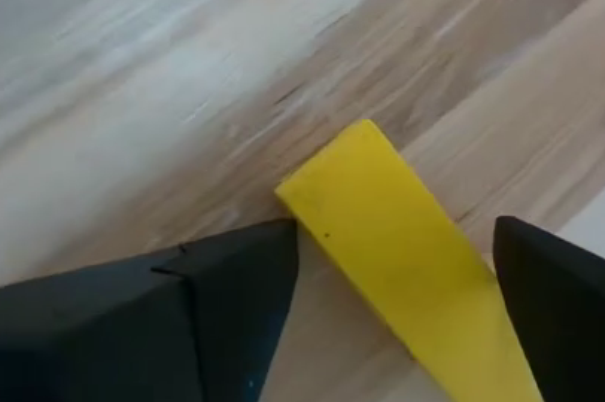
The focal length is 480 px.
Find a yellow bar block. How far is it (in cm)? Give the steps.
Position in the image: (370, 212)
Endpoints: (382, 320), (470, 246)
Size in the image = √((470 − 382)² + (320 − 246)²) = 115 px
True size ≈ 2.4 cm
Distance from the camera = focal length × true size ÷ size in the image = 480 × 2.4 ÷ 115 = 10.0 cm
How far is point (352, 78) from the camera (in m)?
0.105
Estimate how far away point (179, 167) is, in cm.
9.8
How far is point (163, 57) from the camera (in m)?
0.097
